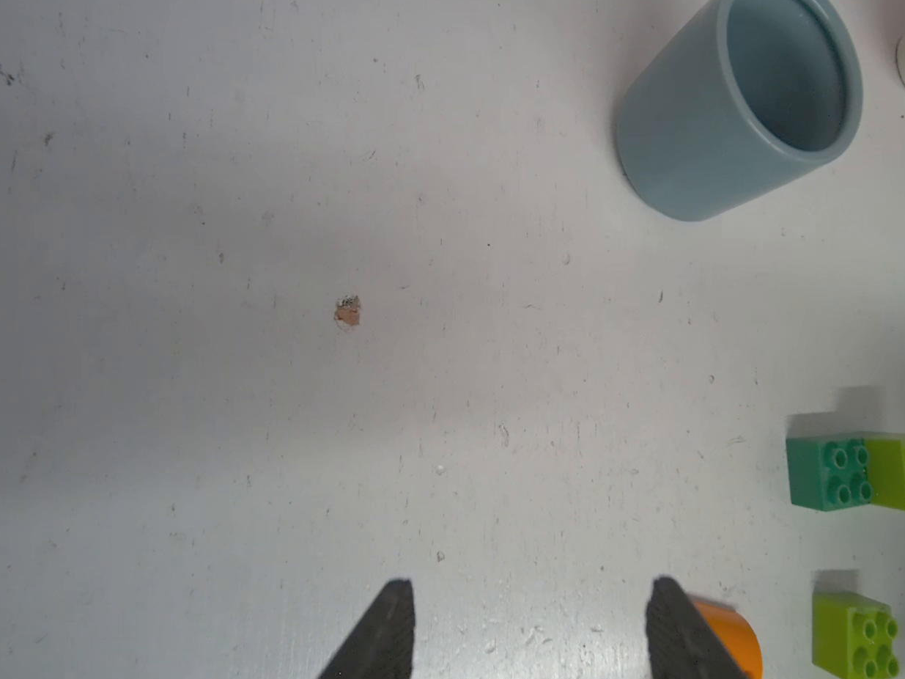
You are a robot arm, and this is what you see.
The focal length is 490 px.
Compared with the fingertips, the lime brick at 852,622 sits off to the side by 168 mm right.
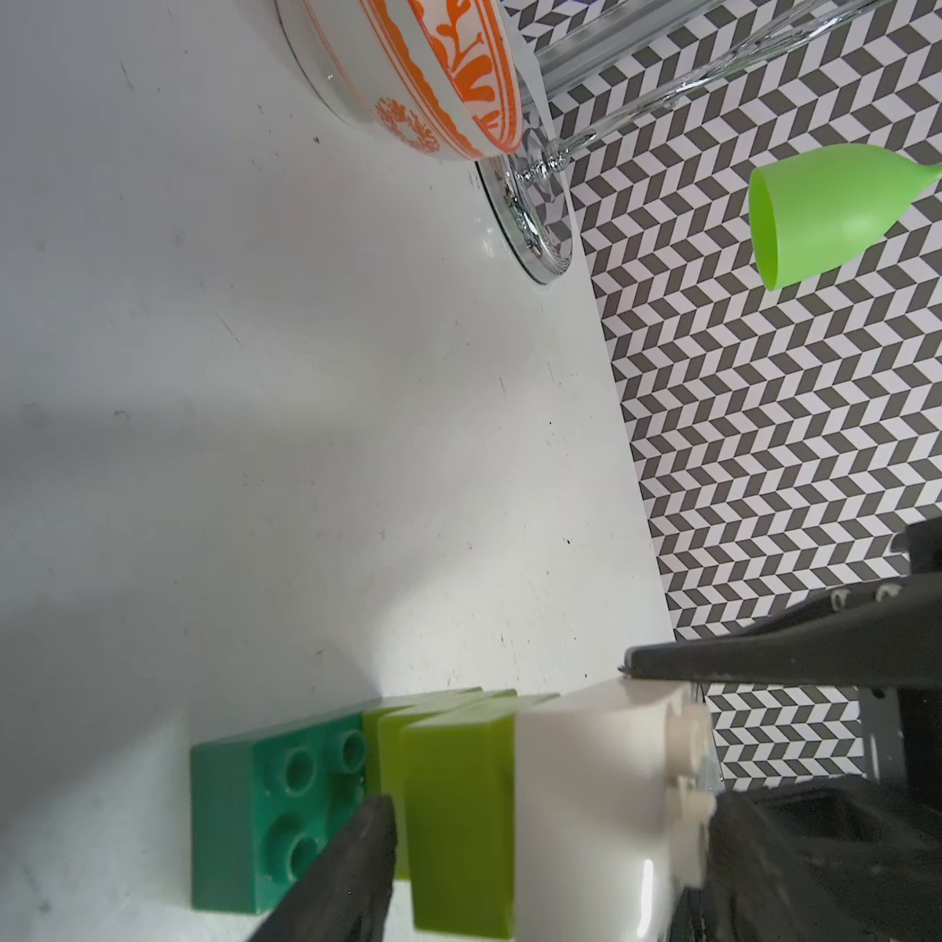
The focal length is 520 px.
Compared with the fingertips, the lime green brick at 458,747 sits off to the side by 13 mm left.
